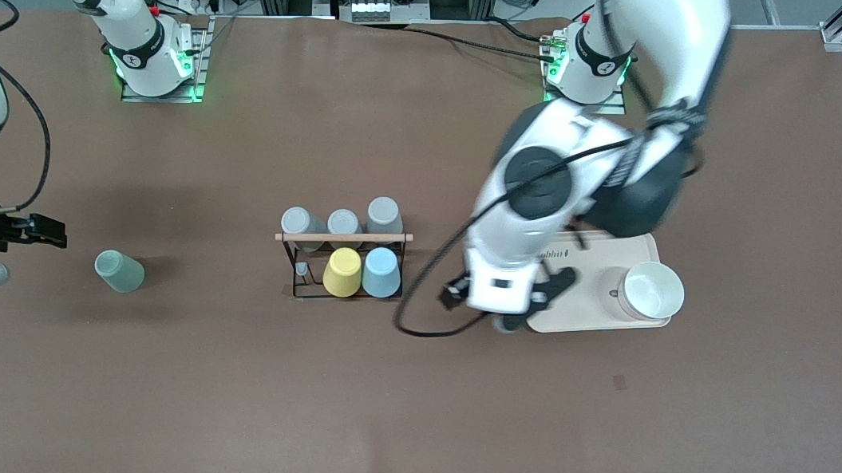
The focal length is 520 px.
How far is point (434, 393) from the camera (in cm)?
104.2
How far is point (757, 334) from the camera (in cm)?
108.0
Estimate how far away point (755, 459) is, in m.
1.002
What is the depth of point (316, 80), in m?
1.272
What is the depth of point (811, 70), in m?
1.299
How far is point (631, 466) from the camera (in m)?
0.996
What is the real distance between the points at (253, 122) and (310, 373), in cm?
62.3
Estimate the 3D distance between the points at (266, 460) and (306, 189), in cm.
58.9
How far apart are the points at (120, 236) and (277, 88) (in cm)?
51.2
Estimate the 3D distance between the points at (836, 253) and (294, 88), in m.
1.279
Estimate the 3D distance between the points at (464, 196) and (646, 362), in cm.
51.3
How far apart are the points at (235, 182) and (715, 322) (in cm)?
108.5
